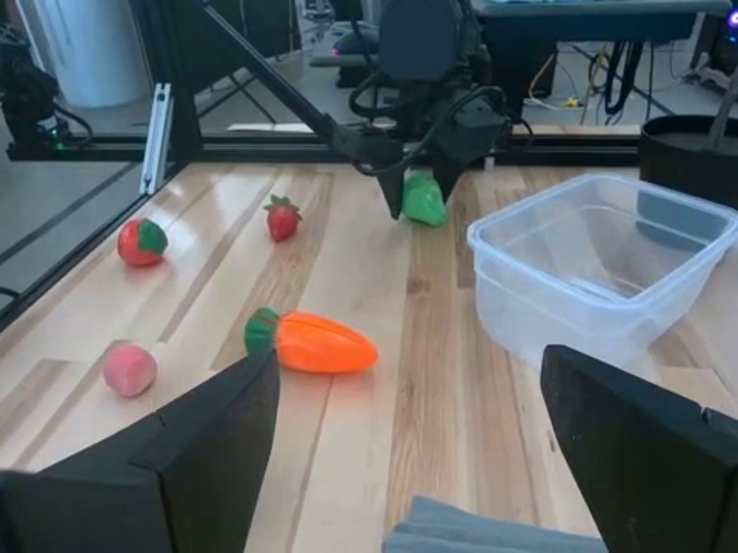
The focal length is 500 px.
point [197, 212] depth value:
22 inches
point [698, 390] distance from viewpoint:
13 inches
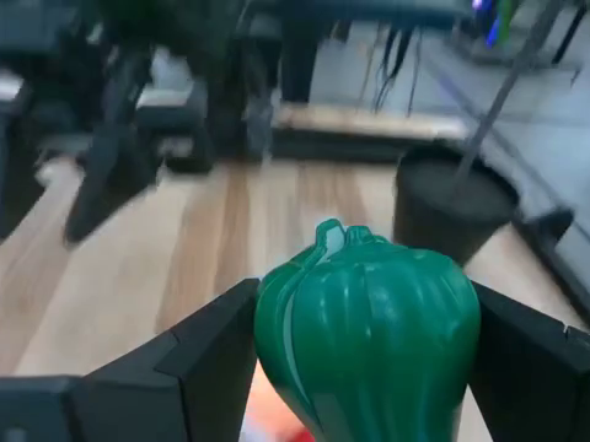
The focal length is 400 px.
point [441, 136] depth value:
25 inches
point [499, 64] distance from viewpoint:
156 inches
